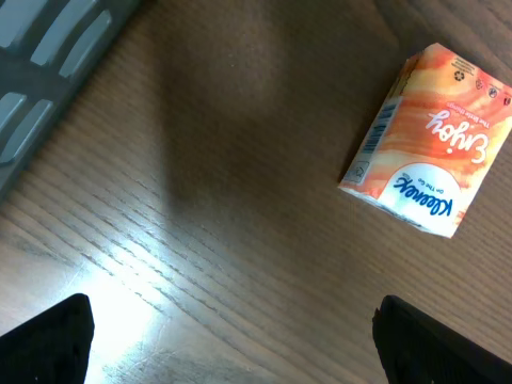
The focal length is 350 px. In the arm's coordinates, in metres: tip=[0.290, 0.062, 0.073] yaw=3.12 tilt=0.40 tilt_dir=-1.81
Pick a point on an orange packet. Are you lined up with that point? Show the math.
Orange packet: pixel (449, 111)
Spot straight below the gripper: (213, 245)
Gap right in the image ≈ 0.104 m
Gap up in the image ≈ 0.066 m
Image right, in the arm's axes = (cos(yaw), sin(yaw)) = (cos(3.12), sin(3.12)) = (-1.000, 0.022)
Image up, in the arm's axes = (-sin(yaw), cos(yaw)) = (-0.022, -1.000)
Move = gap right × image right + gap up × image up = 0.104 × (-1.000, 0.022) + 0.066 × (-0.022, -1.000) = (-0.105, -0.064) m
New position = tip + move = (0.290, 0.062) + (-0.105, -0.064) = (0.185, -0.002) m
Length of the move = √((-0.105)² + (-0.064)²) = 0.123 m
Lined up (within 0.02 m)? 0.123 ≥ 0.02, so no
